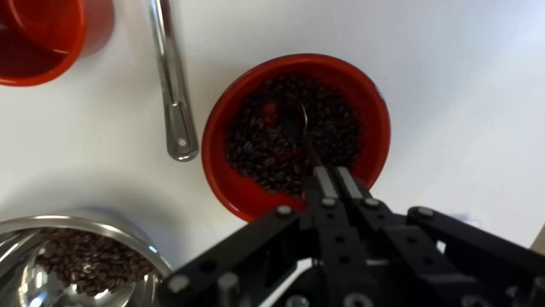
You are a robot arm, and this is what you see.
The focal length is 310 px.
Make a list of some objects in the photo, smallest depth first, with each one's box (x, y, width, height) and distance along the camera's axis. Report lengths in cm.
1. red cup: [0, 0, 114, 86]; 25.1 cm
2. metal utensil handle: [151, 0, 47, 162]; 30.1 cm
3. stainless steel bowl: [0, 209, 172, 98]; 30.7 cm
4. coffee bean: [45, 240, 13, 10]; 32.2 cm

